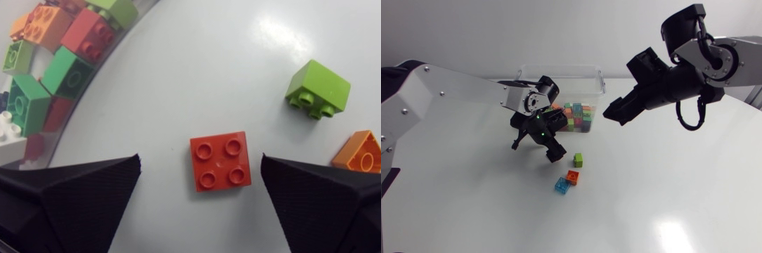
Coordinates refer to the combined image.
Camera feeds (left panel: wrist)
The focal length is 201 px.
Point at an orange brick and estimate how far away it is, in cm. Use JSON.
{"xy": [359, 152], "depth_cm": 10.4}
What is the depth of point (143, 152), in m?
0.132
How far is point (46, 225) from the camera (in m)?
0.036
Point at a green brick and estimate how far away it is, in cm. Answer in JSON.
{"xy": [319, 89], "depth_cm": 9.8}
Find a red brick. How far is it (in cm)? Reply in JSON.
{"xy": [221, 161], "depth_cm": 10.9}
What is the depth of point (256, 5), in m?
0.142
